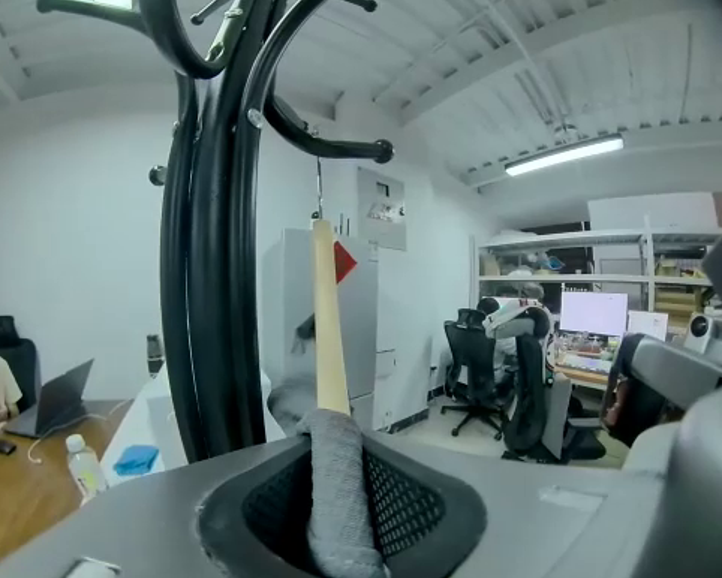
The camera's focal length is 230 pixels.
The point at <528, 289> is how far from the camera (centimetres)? 291 centimetres
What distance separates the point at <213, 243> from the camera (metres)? 0.08 metres
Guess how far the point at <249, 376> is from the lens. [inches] 4 inches
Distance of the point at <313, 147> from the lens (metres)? 0.15 metres
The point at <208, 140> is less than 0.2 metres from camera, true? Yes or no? yes
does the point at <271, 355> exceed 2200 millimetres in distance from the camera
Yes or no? no
